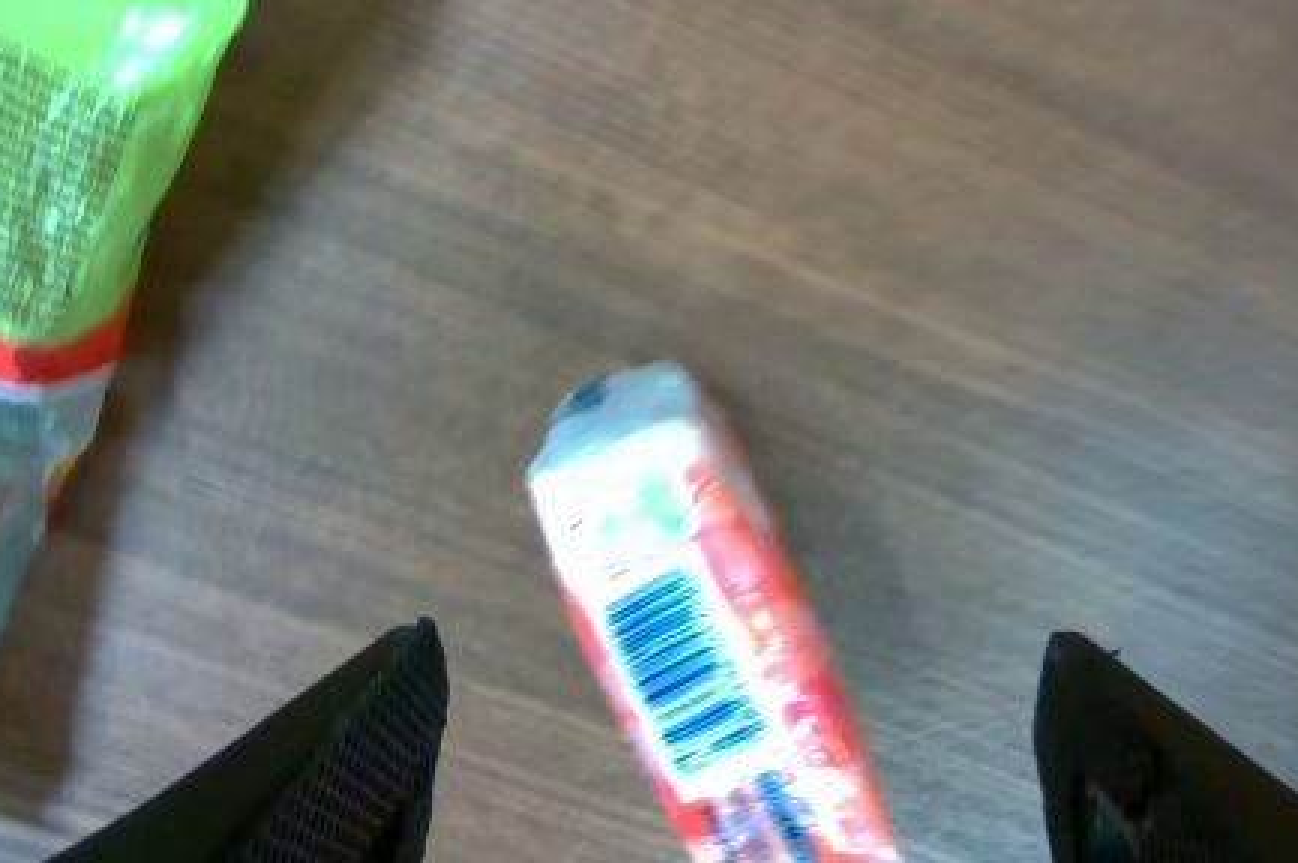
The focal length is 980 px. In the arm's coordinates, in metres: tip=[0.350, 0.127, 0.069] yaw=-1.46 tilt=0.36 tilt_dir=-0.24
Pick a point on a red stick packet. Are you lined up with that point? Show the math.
Red stick packet: pixel (693, 618)
Going straight down, the gripper lands at: (712, 579)
Error right in the image ≈ -0.002 m
Error up in the image ≈ -0.005 m
Image right, in the arm's axes = (cos(yaw), sin(yaw)) = (cos(-1.46), sin(-1.46)) = (0.111, -0.994)
Image up, in the arm's axes = (-sin(yaw), cos(yaw)) = (0.994, 0.111)
Move = error right × image right + error up × image up = -0.002 × (0.111, -0.994) + (-0.005) × (0.994, 0.111) = (-0.005, 0.001) m
Target = tip + move = (0.350, 0.127) + (-0.005, 0.001) = (0.345, 0.128) m
Length of the move = √((-0.005)² + 0.001²) = 0.005 m
Lined up (within 0.02 m)? 0.005 < 0.02, so yes
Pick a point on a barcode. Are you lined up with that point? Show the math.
Barcode: pixel (699, 708)
Going straight down, the gripper lands at: (712, 579)
Error right in the image ≈ -0.001 m
Error up in the image ≈ -0.016 m
Image right, in the arm's axes = (cos(yaw), sin(yaw)) = (cos(-1.46), sin(-1.46)) = (0.111, -0.994)
Image up, in the arm's axes = (-sin(yaw), cos(yaw)) = (0.994, 0.111)
Move = error right × image right + error up × image up = -0.001 × (0.111, -0.994) + (-0.016) × (0.994, 0.111) = (-0.016, -0.001) m
Target = tip + move = (0.350, 0.127) + (-0.016, -0.001) = (0.334, 0.126) m
Length of the move = √((-0.016)² + (-0.001)²) = 0.016 m
Lined up (within 0.02 m)? 0.016 < 0.02, so yes
